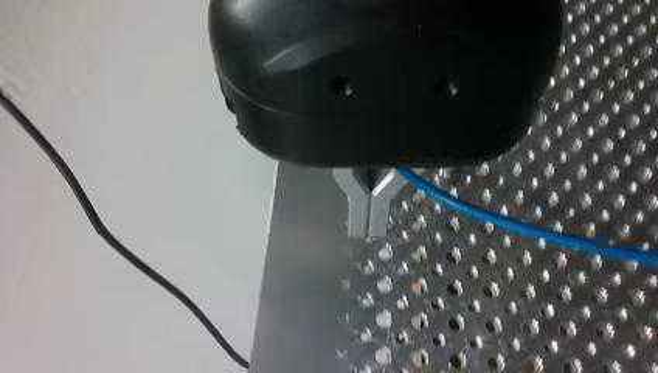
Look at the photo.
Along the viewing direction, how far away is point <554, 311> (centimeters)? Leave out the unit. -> 26
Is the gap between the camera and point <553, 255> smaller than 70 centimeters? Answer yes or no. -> Yes
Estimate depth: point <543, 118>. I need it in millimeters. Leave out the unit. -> 315
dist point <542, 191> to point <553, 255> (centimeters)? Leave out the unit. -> 4
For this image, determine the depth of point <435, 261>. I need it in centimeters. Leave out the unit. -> 28
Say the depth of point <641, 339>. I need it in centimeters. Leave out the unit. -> 25
